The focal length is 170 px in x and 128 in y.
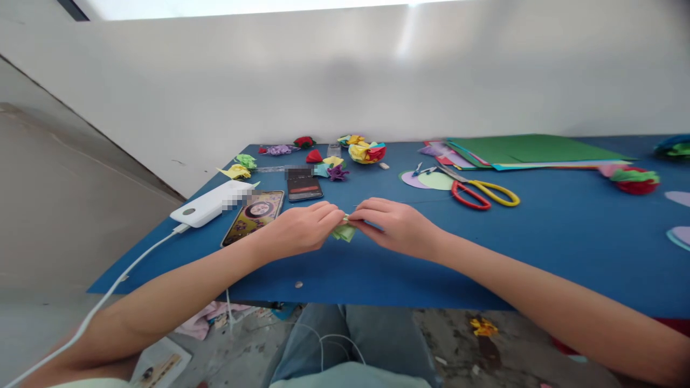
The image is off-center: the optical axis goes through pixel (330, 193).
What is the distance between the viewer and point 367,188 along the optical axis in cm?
39.4

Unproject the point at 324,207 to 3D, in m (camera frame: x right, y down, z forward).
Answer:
(-0.008, 0.023, 0.213)

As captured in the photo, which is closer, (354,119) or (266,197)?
(266,197)

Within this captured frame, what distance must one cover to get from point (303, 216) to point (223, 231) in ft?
0.612

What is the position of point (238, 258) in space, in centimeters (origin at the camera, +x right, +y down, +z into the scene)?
(-10.5, 9.7, 19.3)

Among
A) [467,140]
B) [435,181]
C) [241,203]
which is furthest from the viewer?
[467,140]

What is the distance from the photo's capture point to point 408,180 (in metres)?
0.412

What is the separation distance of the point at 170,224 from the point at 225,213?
0.099m

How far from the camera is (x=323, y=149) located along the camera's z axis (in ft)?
1.937

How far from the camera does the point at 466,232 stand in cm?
28.6

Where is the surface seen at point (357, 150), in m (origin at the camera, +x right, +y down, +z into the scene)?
(0.068, -0.149, 0.436)

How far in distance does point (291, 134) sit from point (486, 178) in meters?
0.622

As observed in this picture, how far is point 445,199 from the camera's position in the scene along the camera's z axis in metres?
0.351

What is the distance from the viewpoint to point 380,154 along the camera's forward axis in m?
0.439

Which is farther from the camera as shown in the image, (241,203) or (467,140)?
(467,140)

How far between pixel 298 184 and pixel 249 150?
0.351 m

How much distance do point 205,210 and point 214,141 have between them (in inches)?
20.40

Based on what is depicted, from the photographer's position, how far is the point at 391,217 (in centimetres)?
18.5

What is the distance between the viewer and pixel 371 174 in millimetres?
444

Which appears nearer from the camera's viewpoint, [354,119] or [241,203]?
[241,203]

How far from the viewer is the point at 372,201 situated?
8.68 inches

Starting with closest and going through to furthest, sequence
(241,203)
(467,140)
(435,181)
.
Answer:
1. (241,203)
2. (435,181)
3. (467,140)

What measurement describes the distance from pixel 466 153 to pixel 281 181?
54.0 centimetres
